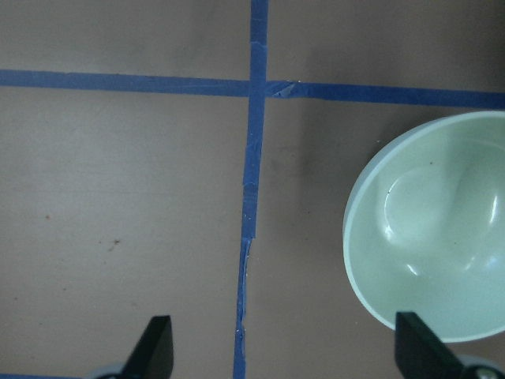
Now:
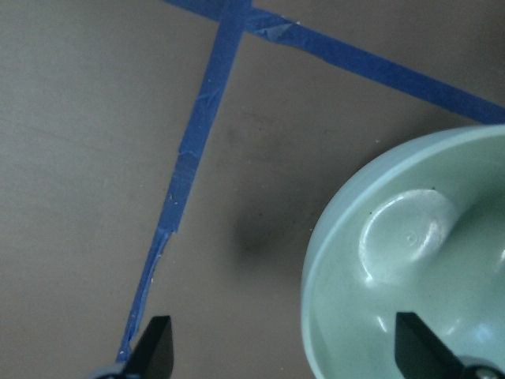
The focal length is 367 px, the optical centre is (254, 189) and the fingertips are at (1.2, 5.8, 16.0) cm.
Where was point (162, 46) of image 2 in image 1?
[217, 122]
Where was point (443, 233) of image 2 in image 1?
[449, 194]
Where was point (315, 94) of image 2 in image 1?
[323, 122]
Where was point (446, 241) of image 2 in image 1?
[454, 199]
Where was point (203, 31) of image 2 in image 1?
[239, 105]
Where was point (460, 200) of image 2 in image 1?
[456, 166]
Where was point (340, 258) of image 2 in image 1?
[369, 230]
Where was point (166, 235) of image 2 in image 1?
[248, 241]
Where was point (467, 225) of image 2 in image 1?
[468, 183]
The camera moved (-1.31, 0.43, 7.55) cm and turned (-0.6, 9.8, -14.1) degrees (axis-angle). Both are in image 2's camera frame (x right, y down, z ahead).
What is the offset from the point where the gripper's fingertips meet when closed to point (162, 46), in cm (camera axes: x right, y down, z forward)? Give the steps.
Same point in image 1: (217, 122)
Lens distortion: small
With the camera's turn undone = (217, 122) rotated by (0.6, -9.8, 14.1) degrees = (171, 101)
Shift in y = 101 − 46 = 55 px
Pixels from centre = 101 − 189 = -88 px
Depth = (focal length × move down − pixels from centre × move ahead) / shift = (367 × 0.43 − (-88) × 7.55) / 55 = (157.81 − (-664.4)) / 55 = 822.21 / 55 = 14.9 cm
Right of the camera = (x − centre x) × depth / focal length = (162 − 254) × 14.9 / 367 = -3.7 cm
Down from the camera = (y − centre y) × depth / focal length = (46 − 189) × 14.9 / 367 = -5.8 cm
From the fingertips = (right, down, depth) − fingertips = (-3.7, -5.8, 14.9) − (1.2, 5.8, 16.0) = (-4.9, -11.6, -1.1) cm
Between the fingers? no
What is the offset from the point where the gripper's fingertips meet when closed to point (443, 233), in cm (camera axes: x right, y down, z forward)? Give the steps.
Same point in image 1: (449, 194)
Lens distortion: small
With the camera's turn undone = (449, 194) rotated by (0.6, -9.8, 14.1) degrees = (369, 227)
Shift in x = 369 − 443 = -74 px
Pixels from centre = 369 − 254 = 115 px
Depth = (focal length × move right − pixels from centre × move ahead) / shift = (367 × (-1.31) − 115 × 7.55) / (-74) = (-480.77 − 868.25) / (-74) = -1349.02 / (-74) = 18.2 cm
Right of the camera = (x − centre x) × depth / focal length = (443 − 254) × 18.2 / 367 = 9.4 cm
Down from the camera = (y − centre y) × depth / focal length = (233 − 189) × 18.2 / 367 = 2.2 cm
From the fingertips = (right, down, depth) − fingertips = (9.4, 2.2, 18.2) − (1.2, 5.8, 16.0) = (8.2, -3.6, 2.2) cm
Between the fingers? no
